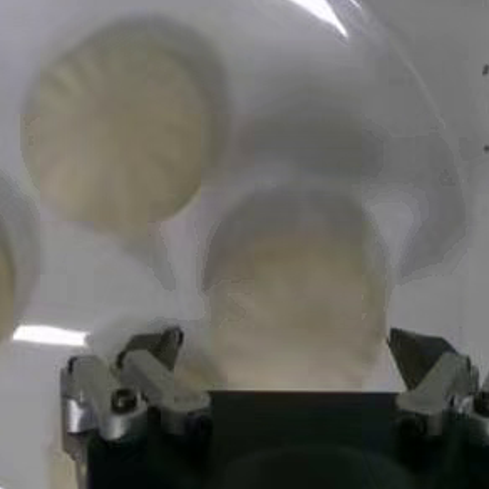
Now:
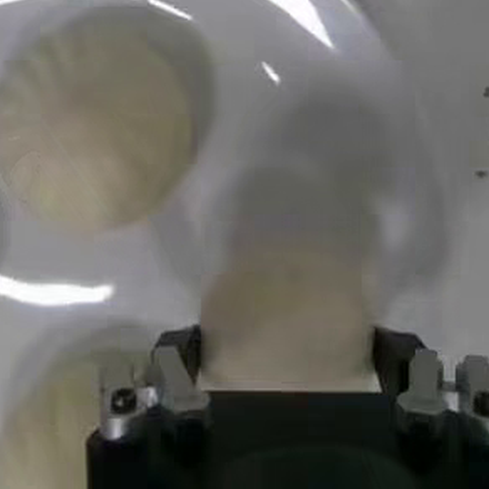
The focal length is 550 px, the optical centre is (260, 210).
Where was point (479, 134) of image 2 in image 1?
[482, 110]
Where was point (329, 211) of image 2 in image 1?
[348, 196]
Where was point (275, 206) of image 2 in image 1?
[296, 196]
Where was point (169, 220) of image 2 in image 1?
[197, 219]
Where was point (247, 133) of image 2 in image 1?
[263, 128]
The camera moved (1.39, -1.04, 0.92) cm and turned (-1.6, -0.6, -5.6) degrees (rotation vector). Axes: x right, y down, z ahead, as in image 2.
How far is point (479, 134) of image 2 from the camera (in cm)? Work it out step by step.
In image 1: (482, 110)
Lens distortion: small
Corrected for the turn = (482, 110) rotated by (1.6, 0.6, 5.6) degrees = (499, 116)
Shift in x = 499 - 479 = 20 px
Pixels from centre = 499 - 260 = 239 px
Depth = (focal length × move right - pixels from centre × move ahead) / shift = (550 × 1.39 - 239 × 0.92) / 20 = (764.5 - 219.88) / 20 = 544.62 / 20 = 27.2 cm
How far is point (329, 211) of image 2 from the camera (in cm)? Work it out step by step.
In image 1: (348, 196)
Lens distortion: small
Corrected for the turn = (348, 196) rotated by (1.6, 0.6, 5.6) degrees = (356, 190)
Shift in x = 356 - 329 = 27 px
Pixels from centre = 356 - 260 = 96 px
Depth = (focal length × move right - pixels from centre × move ahead) / shift = (550 × 1.39 - 96 × 0.92) / 27 = (764.5 - 88.32) / 27 = 676.18 / 27 = 25.0 cm
